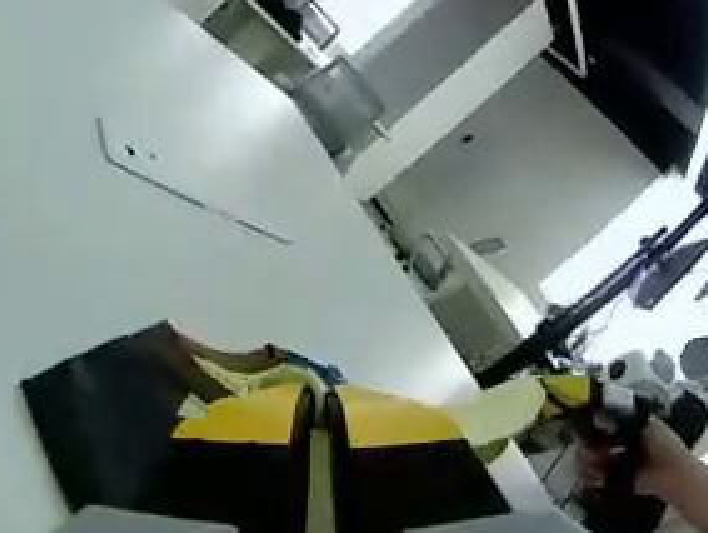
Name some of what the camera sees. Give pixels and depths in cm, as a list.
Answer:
- thin pale strip [193, 183]: 50.3 cm
- garment [113, 416]: 24.0 cm

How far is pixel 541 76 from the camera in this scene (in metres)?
4.909

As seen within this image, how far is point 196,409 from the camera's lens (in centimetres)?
29.9

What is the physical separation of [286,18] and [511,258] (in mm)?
3110

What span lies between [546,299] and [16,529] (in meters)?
4.877

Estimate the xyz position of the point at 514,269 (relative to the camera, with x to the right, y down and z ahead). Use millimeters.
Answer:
(1490, 58, 4784)

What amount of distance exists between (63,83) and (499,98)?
5.167m

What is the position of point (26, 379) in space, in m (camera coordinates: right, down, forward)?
(-0.151, 0.060, 0.211)

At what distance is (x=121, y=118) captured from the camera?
0.452 m

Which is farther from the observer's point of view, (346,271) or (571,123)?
(571,123)

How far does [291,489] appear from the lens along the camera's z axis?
3.44 inches

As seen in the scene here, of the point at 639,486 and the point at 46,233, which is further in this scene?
the point at 639,486

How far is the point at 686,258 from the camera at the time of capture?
1.601 meters

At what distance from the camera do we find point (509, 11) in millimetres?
3955

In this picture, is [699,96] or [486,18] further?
[486,18]

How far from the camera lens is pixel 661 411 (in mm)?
461

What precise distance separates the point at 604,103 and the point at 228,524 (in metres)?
5.441

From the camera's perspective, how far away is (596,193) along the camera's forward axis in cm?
460.7
